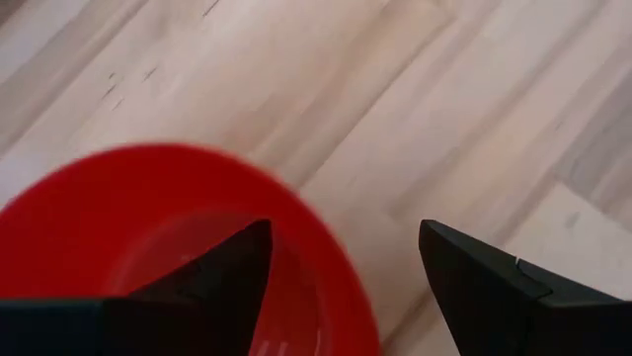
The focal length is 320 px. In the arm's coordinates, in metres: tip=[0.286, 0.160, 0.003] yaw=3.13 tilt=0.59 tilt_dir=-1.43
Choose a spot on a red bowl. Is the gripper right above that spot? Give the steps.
Red bowl: at (148, 246)
Going straight down, the gripper lands at: (348, 239)
Offset right in the image ~ -0.075 m
Offset up in the image ~ -0.003 m
Image right, in the arm's axes = (cos(yaw), sin(yaw)) = (cos(3.13), sin(3.13)) = (-1.000, 0.012)
Image up, in the arm's axes = (-sin(yaw), cos(yaw)) = (-0.012, -1.000)
Move = offset right * image right + offset up * image up = -0.075 * (-1.000, 0.012) + (-0.003) * (-0.012, -1.000) = (0.075, 0.002) m
Target = tip + move = (0.286, 0.160) + (0.075, 0.002) = (0.361, 0.162) m
Length of the move = sqrt(0.075**2 + 0.002**2) = 0.075 m
Lined up (within 0.02 m)? 0.075 >= 0.02, so no
